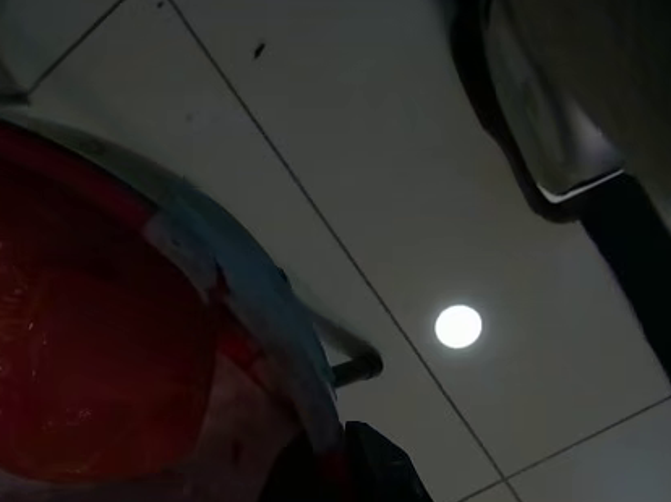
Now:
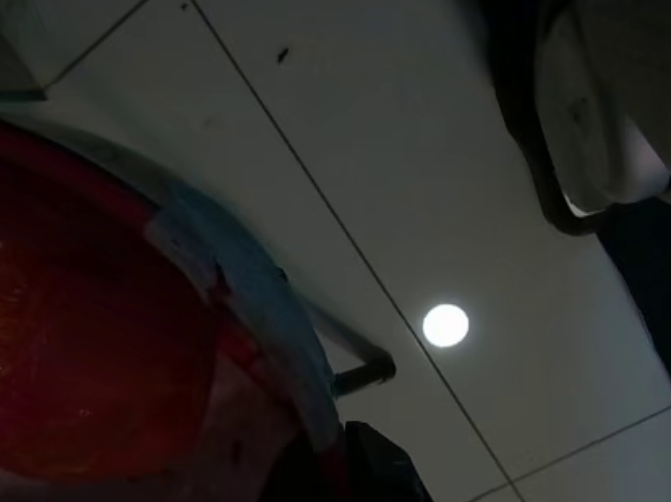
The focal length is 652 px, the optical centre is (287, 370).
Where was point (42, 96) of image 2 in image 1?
[24, 98]
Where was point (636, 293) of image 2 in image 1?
[624, 281]
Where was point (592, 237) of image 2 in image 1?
[577, 224]
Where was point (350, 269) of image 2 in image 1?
[334, 264]
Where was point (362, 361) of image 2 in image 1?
[348, 357]
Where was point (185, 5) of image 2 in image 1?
[161, 3]
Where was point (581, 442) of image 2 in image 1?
[575, 437]
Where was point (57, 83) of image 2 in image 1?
[39, 85]
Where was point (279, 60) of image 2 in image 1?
[255, 56]
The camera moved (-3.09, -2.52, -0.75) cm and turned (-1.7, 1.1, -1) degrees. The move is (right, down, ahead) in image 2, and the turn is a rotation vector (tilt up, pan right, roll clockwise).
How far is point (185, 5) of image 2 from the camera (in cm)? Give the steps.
Same point in image 1: (161, 3)
Lens distortion: small
Without the rotation = (161, 3) rotated by (1.7, -1.1, 1) degrees = (152, -27)
Shift in x = 152 − 185 = -33 px
Pixels from centre = 152 − 287 = -135 px
Depth = (focal length × move right − pixels from centre × move ahead) ÷ shift = (652 × (-3.09) − (-135) × (-0.75)) ÷ (-33) = (-2014.68 − 101.25) ÷ (-33) = -2115.93 ÷ (-33) = 64.1 cm
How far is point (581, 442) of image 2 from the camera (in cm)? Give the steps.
Same point in image 1: (575, 437)
Lens distortion: small
Without the rotation = (575, 437) rotated by (1.7, -1.1, 1) degrees = (558, 422)
Shift in x = 558 − 581 = -23 px
Pixels from centre = 558 − 287 = 271 px
Depth = (focal length × move right − pixels from centre × move ahead) ÷ shift = (652 × (-3.09) − 271 × (-0.75)) ÷ (-23) = (-2014.68 − (-203.25)) ÷ (-23) = -1811.43 ÷ (-23) = 78.8 cm
